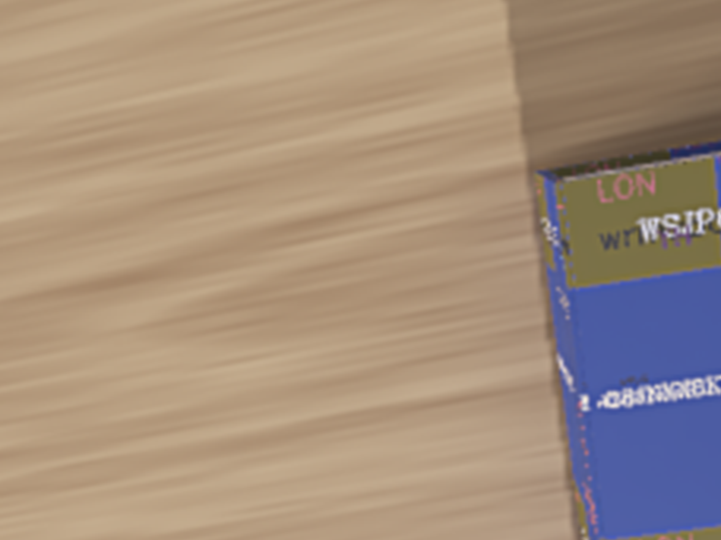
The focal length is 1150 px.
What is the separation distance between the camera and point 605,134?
8.54 inches

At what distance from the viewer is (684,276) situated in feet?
0.608

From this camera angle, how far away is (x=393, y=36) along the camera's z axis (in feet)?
0.710

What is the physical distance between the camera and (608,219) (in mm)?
185

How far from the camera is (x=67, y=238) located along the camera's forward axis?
0.225m
